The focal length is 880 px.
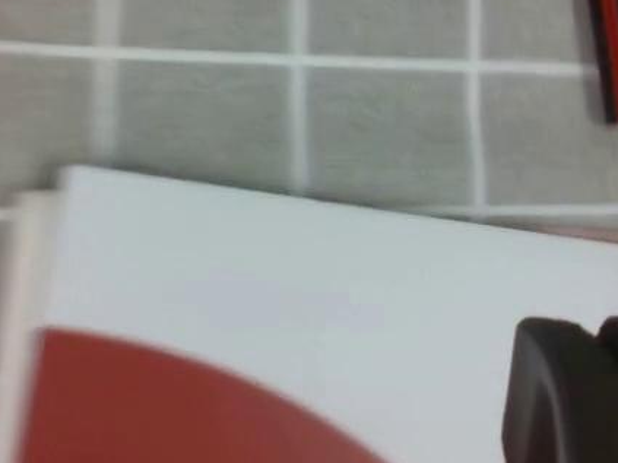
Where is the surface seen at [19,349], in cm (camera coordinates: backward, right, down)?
(-19.9, -6.6, 2.7)

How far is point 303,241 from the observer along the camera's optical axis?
216mm

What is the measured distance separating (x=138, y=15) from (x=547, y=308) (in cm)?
12.7

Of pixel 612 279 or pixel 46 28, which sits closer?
pixel 46 28

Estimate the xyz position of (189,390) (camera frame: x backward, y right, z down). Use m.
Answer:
(-0.207, -0.028, 0.037)

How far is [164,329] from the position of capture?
206 mm

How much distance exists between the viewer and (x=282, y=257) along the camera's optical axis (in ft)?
0.703

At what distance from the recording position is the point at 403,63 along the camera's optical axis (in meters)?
0.230

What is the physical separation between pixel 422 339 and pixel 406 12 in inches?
3.31

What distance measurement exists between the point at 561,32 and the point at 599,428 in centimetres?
17.6

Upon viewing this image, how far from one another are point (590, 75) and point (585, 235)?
4.3cm

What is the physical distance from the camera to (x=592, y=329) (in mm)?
238

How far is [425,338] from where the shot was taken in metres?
0.224

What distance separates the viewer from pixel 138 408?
0.204 metres

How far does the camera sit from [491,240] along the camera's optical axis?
0.751 feet

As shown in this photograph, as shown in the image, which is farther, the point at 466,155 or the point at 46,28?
the point at 466,155

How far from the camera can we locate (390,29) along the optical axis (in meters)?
0.229

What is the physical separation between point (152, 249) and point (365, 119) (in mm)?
64

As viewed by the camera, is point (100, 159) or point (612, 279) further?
point (612, 279)

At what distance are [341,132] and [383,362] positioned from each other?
0.058m

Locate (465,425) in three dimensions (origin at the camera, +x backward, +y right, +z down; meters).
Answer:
(-0.226, 0.039, 0.048)
